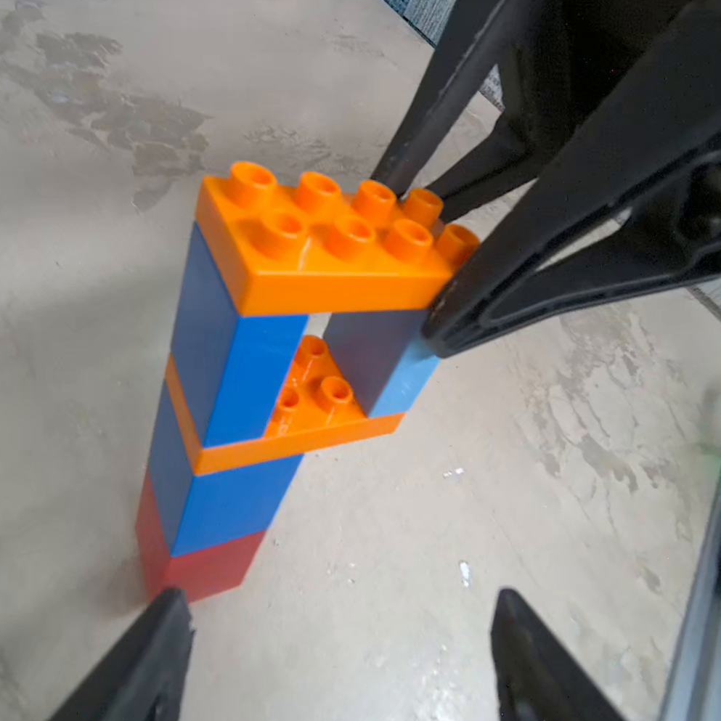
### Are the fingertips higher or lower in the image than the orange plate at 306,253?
lower

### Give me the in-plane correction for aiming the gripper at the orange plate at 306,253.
7 mm left, 60 mm up

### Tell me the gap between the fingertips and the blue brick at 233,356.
approximately 52 mm

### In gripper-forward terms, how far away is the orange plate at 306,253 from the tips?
approximately 28 mm

